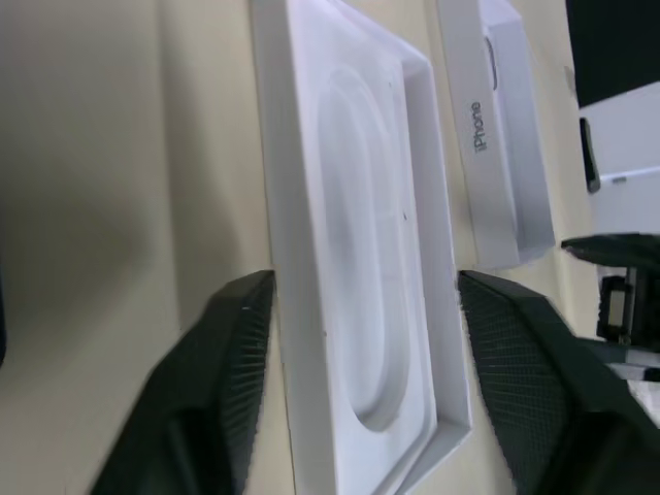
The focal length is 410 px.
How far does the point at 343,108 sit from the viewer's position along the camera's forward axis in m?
0.16

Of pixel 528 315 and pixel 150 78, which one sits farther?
pixel 150 78

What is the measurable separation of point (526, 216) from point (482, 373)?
262mm

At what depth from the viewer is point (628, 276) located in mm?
214

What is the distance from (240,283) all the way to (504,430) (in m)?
0.07

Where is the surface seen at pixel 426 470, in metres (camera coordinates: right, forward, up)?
(0.039, 0.160, -0.090)

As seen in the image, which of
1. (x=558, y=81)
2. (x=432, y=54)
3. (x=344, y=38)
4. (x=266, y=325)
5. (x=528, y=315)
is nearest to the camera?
(x=528, y=315)

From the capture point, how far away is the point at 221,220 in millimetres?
115

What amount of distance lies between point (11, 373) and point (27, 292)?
0.051 ft

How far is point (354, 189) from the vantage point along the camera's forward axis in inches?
6.23

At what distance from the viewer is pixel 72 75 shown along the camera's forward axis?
9.0cm

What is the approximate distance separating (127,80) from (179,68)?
0.054 ft

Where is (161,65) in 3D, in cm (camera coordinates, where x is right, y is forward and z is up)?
(-4.4, 10.7, 4.8)

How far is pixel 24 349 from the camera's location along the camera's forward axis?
0.255ft

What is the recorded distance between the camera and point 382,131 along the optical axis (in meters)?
0.18

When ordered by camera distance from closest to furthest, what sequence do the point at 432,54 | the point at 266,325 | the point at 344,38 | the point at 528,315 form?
1. the point at 528,315
2. the point at 266,325
3. the point at 344,38
4. the point at 432,54

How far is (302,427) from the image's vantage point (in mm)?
121

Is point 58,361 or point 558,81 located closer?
point 58,361

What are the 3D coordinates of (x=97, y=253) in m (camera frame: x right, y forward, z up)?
(-0.051, 0.089, -0.001)

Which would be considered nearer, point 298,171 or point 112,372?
point 112,372

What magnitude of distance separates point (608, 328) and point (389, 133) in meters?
0.17

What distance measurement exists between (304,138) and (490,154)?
6.97 inches

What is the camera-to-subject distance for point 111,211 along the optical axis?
9.3 cm
